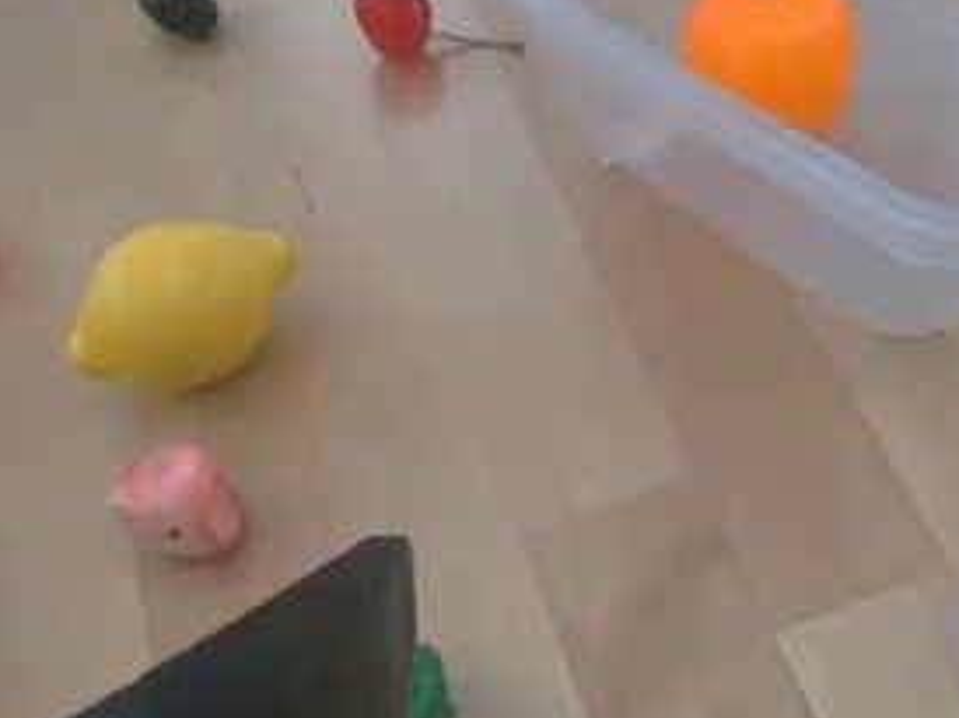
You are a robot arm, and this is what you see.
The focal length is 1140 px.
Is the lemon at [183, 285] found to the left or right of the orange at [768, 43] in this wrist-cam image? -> left
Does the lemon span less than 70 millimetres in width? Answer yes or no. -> yes
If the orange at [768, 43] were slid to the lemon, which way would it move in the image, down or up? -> down
